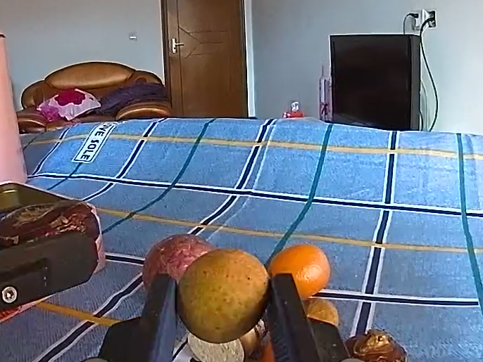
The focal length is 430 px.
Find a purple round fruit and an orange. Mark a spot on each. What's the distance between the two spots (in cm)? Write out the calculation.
Purple round fruit: at (172, 254), depth ≈ 25.3 cm
Orange: at (301, 260), depth ≈ 26.8 cm
Offset in the image plane ≈ 8.1 cm
Depth offset = 26.8 - 25.3 = 1.5 cm
Straight-line distance = sqrt(offset in the image plane^2 + depth offset^2) = sqrt(8.1^2 + 1.5^2) = 8.2 cm
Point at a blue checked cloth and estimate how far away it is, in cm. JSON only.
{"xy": [461, 244], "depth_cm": 31.6}
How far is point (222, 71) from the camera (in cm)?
460.8
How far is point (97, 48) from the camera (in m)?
4.200
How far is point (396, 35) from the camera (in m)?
1.573
